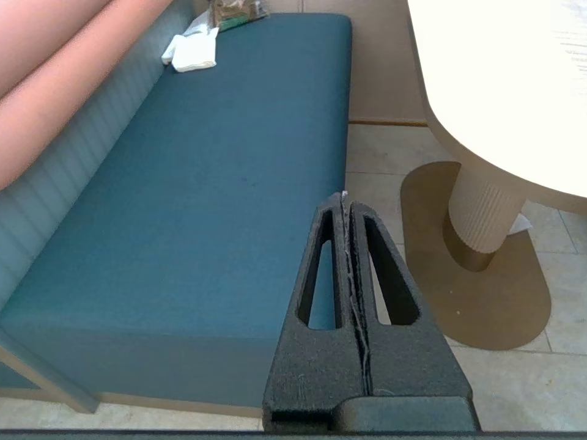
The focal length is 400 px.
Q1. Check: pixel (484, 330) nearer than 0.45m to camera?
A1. no

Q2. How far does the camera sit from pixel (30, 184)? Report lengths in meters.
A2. Pixel (30, 184) sits about 0.676m away.

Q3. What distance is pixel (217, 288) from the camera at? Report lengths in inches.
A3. I'd estimate 24.9in.

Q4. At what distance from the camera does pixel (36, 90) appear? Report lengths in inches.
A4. Approximately 24.6in.

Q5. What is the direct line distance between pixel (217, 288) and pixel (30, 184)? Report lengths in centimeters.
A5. ~36.0cm

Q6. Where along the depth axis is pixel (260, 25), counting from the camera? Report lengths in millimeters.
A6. Depth: 1311mm.

